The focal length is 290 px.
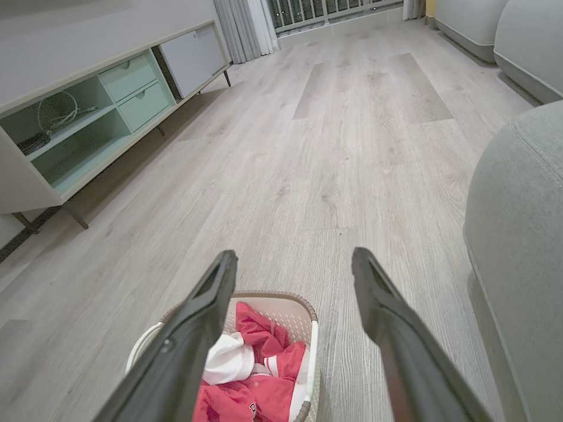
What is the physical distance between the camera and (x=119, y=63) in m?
1.484

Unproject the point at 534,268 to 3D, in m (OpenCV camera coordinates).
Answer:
(0.277, 0.063, 0.305)

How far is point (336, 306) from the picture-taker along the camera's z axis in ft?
2.125

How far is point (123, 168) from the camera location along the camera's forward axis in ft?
5.895

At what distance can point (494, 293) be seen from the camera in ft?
1.349

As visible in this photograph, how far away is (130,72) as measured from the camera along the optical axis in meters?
1.568

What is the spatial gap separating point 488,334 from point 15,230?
182.0cm

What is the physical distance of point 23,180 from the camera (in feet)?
3.502

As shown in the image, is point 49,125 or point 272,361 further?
point 49,125

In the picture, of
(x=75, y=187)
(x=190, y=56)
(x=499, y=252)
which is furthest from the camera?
(x=190, y=56)

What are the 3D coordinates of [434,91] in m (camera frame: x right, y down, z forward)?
(0.784, -0.614, 1.466)

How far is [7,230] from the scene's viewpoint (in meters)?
1.324

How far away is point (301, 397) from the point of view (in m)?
0.474

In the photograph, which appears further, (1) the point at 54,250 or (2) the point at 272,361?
(1) the point at 54,250

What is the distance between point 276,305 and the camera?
0.541 m

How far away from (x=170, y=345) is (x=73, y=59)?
2.017m

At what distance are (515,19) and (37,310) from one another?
81.80 inches

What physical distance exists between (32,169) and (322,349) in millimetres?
1142

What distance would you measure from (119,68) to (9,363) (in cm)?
134.9

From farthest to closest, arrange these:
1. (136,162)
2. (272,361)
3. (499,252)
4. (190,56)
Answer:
(190,56)
(136,162)
(272,361)
(499,252)

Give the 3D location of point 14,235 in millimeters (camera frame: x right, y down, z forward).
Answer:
(-1230, 115, 1353)

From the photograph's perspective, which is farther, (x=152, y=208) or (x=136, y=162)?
(x=136, y=162)

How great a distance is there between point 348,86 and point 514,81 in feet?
2.980
